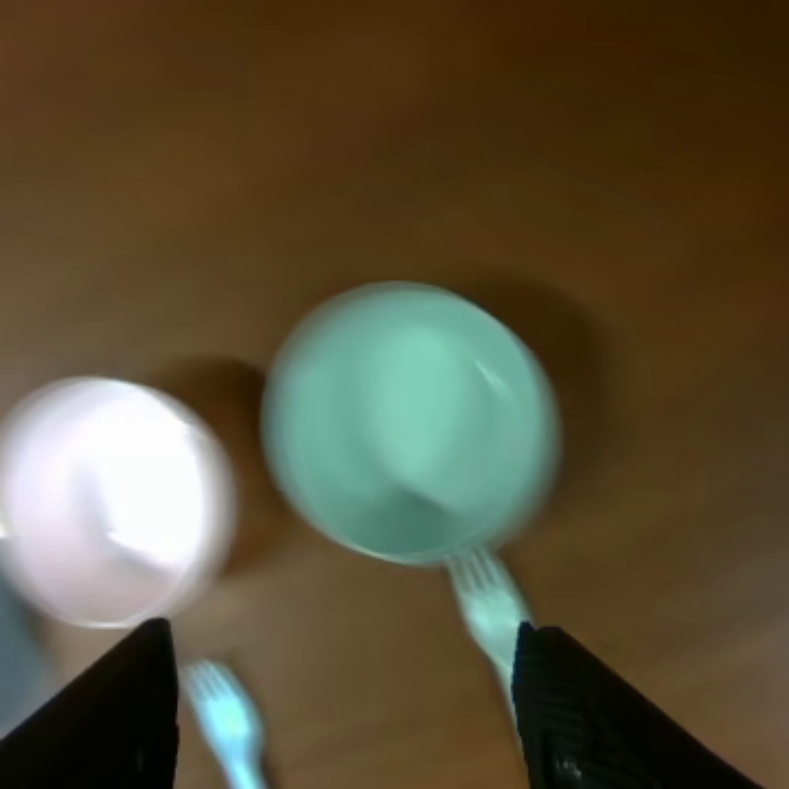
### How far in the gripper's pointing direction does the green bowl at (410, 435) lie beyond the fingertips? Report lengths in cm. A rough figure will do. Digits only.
25

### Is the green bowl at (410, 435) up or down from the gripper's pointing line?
down

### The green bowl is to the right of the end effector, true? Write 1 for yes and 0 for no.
1

